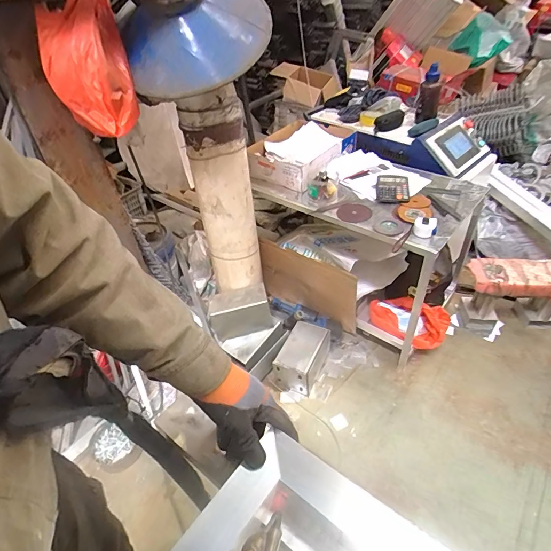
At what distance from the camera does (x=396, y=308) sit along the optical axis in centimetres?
155.0

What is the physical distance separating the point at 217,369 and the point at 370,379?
1.16 metres

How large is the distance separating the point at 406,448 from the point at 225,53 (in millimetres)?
1339

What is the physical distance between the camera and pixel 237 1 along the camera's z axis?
3.314ft

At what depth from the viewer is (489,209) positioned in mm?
1756

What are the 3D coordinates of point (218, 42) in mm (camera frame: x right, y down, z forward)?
(-153, -624, 1011)

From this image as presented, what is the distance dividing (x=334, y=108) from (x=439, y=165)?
0.63 meters

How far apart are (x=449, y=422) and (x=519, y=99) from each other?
1604mm

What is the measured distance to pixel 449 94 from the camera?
7.720ft

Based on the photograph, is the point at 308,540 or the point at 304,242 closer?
the point at 308,540

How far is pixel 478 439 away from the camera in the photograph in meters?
1.26

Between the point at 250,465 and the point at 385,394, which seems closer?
the point at 250,465

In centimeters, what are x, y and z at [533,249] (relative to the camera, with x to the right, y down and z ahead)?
(115.4, -11.8, 168.7)

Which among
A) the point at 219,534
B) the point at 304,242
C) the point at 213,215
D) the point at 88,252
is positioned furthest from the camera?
the point at 304,242

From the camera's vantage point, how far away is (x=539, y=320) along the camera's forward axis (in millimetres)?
1542

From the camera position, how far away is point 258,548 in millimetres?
359

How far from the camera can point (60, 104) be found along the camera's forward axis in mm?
1049

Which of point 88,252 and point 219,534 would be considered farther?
point 219,534

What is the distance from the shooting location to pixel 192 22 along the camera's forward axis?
1.02 meters

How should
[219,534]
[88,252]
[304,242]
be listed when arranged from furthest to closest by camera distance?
[304,242], [219,534], [88,252]

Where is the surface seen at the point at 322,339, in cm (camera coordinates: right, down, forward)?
(18.3, 24.9, 145.7)

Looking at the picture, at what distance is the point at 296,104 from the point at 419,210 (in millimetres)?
1638

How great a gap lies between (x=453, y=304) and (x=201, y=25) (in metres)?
1.44
